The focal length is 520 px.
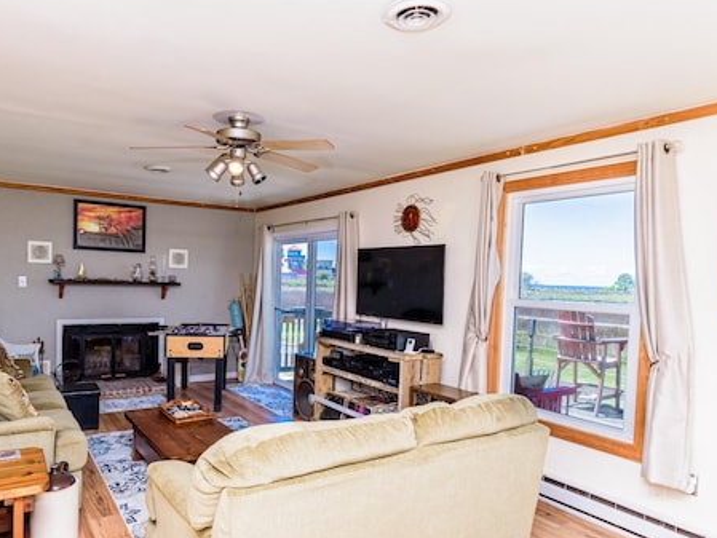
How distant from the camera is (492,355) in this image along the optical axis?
13.1 feet

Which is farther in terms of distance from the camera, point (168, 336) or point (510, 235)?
point (168, 336)

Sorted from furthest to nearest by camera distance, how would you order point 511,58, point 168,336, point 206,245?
1. point 206,245
2. point 168,336
3. point 511,58

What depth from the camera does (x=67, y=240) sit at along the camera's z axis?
5.85 m

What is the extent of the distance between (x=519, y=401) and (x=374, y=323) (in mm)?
2609

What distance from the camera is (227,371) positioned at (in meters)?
6.93

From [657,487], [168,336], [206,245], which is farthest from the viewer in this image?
[206,245]

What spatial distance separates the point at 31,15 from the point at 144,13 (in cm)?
44

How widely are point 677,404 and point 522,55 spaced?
78.9 inches

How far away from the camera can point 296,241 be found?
6531 mm

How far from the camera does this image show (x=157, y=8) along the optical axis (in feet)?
6.15

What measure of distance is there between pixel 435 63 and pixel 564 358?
2254mm

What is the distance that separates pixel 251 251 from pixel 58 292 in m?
2.55

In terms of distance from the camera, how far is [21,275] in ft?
18.2

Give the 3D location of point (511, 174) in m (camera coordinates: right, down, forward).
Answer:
(1.08, -0.67, 3.92)

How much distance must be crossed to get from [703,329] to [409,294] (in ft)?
7.05

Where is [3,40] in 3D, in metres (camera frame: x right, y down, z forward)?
(-1.49, -0.96, 2.09)

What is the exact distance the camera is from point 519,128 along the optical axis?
3437mm

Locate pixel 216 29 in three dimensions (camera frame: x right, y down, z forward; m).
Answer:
(-0.56, -0.94, 2.04)

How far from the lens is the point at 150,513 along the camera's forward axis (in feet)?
7.10

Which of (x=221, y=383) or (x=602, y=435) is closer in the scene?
(x=602, y=435)

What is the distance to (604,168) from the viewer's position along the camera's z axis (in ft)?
11.2
